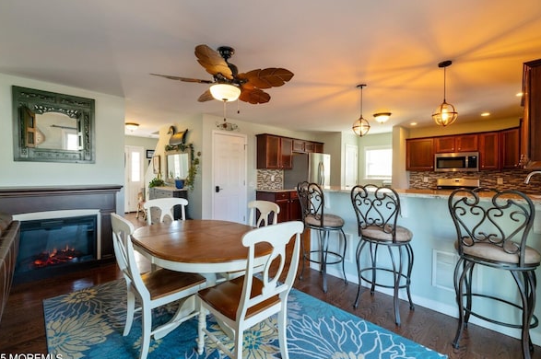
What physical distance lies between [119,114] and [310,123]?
3798 mm

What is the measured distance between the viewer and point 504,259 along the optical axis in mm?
1609

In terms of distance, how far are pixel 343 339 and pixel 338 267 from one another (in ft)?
3.80

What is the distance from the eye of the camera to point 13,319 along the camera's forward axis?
2.04m

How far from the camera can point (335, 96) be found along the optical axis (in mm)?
3739

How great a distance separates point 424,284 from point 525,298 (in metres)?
0.80

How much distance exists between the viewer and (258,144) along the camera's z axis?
5762mm

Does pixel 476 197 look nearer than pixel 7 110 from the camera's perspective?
Yes

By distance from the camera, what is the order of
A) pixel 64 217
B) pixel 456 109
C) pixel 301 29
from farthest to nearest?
1. pixel 456 109
2. pixel 64 217
3. pixel 301 29

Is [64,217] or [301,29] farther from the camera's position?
[64,217]

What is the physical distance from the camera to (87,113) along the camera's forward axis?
338 cm

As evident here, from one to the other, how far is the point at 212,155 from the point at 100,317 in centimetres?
325

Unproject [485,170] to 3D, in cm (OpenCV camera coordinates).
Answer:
(459, -19, 539)

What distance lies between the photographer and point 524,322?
1.61 metres

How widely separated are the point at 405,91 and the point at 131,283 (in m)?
3.90

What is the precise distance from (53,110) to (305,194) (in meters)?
3.36

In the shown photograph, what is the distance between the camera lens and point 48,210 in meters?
2.94

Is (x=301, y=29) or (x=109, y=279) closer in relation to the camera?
(x=301, y=29)

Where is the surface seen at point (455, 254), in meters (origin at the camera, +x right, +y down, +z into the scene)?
(1.62, 0.65, 2.20)

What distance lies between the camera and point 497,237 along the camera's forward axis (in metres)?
1.80

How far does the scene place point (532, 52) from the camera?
7.74 ft

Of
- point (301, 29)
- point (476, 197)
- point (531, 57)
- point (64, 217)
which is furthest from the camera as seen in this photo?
point (64, 217)

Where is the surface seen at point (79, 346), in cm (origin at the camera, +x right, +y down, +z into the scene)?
(-135, 118, 175)
